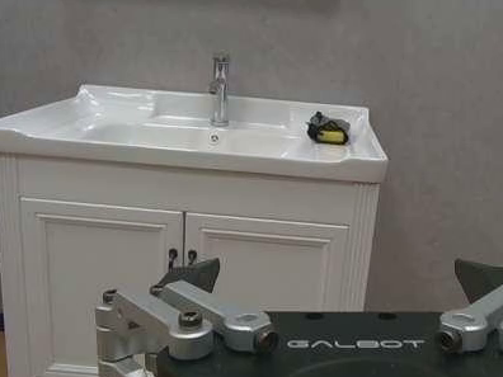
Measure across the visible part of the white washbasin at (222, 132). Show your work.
Actual size ~ 71.9 cm
Edge pixels: (10, 115), (380, 146)
Apparent size = sqrt((380 - 10)**2 + (146 - 115)**2) = 371 px
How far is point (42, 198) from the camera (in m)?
0.905
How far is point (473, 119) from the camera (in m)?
1.241
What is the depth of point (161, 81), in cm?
124.5
